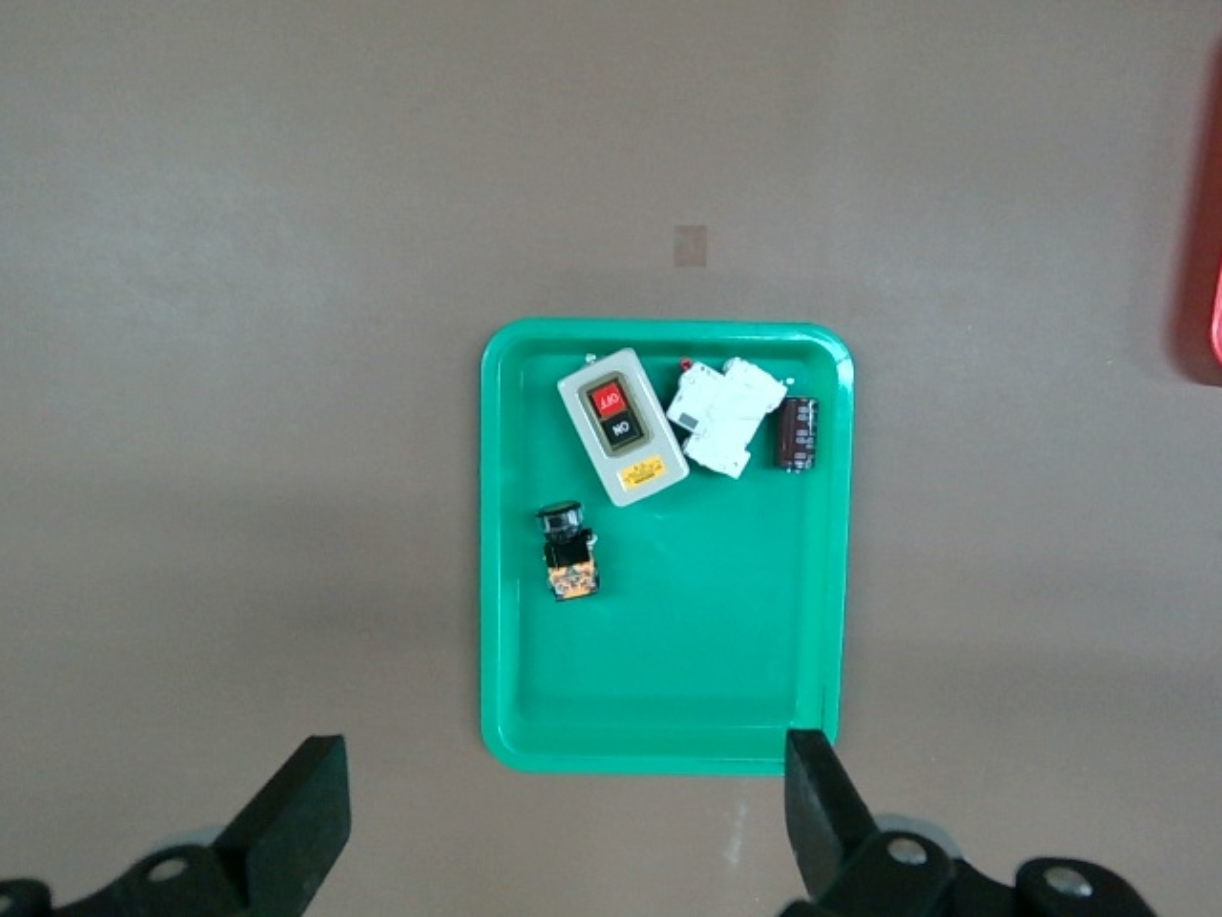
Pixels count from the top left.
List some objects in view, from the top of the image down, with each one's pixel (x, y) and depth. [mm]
white circuit breaker: [722, 411], 514 mm
black cylindrical capacitor: [797, 417], 522 mm
white circuit breaker: [625, 432], 498 mm
green plastic tray: [713, 631], 564 mm

